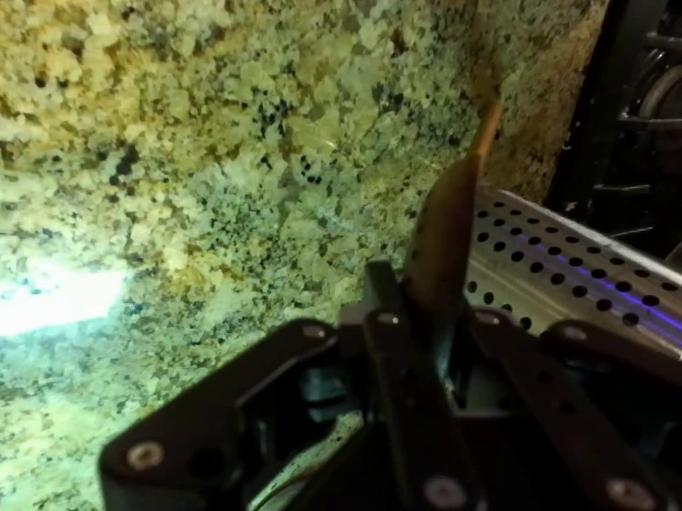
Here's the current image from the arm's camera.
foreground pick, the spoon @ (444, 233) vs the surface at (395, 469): The surface at (395, 469).
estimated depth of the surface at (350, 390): 4.7 in.
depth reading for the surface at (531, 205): 14.7 in.
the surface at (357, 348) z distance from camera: 4.9 in.
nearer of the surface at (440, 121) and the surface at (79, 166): The surface at (79, 166).
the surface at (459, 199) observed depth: 5.5 in.
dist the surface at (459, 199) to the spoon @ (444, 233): 0.4 in.
